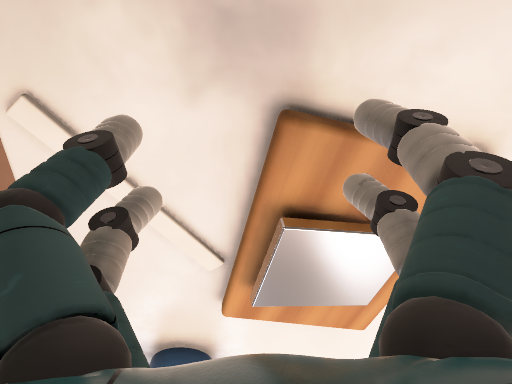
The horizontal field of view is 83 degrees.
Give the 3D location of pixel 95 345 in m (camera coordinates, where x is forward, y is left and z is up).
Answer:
(0.043, 0.024, -0.023)

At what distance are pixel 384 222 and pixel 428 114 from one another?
0.04 metres

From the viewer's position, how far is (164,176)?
225mm

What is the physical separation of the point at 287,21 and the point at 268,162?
0.09m

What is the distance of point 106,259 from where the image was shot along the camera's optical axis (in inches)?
4.18

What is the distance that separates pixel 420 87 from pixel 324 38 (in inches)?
2.89

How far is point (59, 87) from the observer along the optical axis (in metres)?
0.18

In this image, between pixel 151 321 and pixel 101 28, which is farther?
pixel 151 321

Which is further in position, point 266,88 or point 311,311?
point 311,311

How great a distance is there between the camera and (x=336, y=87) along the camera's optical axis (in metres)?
0.19

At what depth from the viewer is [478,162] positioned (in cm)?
7.4

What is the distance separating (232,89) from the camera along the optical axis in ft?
0.62

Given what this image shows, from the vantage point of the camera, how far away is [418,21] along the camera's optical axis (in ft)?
0.55

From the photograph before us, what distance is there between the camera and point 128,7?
15.9 centimetres

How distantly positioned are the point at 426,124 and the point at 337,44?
103mm

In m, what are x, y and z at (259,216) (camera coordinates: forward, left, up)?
(0.226, -0.003, -0.019)

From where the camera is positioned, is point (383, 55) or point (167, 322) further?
point (167, 322)

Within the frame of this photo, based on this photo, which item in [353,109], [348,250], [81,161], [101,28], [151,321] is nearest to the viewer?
[81,161]

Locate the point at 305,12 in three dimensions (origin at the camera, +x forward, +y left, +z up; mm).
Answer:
(164, -28, 101)

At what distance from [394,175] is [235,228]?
13.6cm

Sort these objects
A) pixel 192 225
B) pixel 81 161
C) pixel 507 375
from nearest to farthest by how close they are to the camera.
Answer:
pixel 507 375 → pixel 81 161 → pixel 192 225

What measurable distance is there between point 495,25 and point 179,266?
299 millimetres

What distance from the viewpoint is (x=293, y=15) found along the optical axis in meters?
0.16
